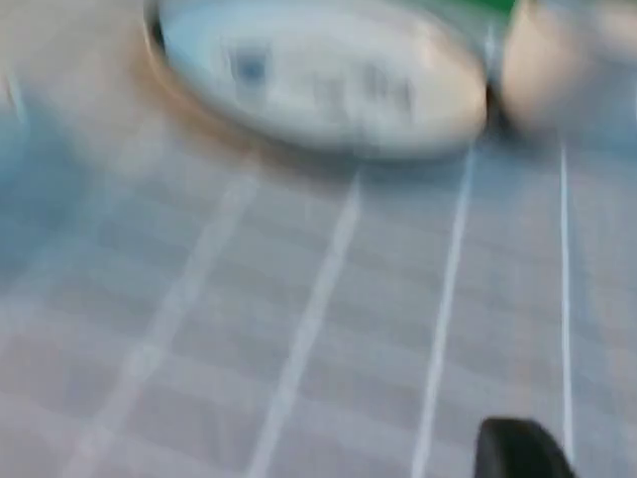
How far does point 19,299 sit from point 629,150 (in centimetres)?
33.1

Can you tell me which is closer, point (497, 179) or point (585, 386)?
point (585, 386)

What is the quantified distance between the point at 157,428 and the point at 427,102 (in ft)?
0.818

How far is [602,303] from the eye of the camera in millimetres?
379

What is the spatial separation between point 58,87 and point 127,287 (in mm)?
128

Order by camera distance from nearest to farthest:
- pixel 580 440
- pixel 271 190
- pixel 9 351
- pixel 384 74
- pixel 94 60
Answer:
pixel 9 351 → pixel 580 440 → pixel 271 190 → pixel 94 60 → pixel 384 74

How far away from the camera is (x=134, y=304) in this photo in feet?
1.010

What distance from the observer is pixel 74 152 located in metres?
0.366

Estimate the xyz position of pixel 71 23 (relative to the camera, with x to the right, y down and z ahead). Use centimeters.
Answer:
(-12.1, -10.5, 44.5)

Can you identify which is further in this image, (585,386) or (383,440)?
(585,386)

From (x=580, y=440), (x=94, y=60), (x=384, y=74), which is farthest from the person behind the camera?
(x=384, y=74)

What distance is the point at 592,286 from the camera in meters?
0.387

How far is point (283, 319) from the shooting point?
1.057ft

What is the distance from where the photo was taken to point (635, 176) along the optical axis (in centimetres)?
46.9

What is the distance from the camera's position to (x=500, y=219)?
1.338 ft

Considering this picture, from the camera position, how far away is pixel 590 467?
1.004 ft

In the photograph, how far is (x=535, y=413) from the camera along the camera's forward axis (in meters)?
0.319

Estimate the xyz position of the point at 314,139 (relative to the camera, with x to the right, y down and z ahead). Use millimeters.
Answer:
(-2, -45, 414)

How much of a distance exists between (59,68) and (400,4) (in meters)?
0.212

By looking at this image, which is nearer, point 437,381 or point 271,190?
point 437,381

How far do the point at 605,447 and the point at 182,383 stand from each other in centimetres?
14.5

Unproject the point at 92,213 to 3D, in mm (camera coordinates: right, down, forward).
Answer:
(-85, -9, 339)
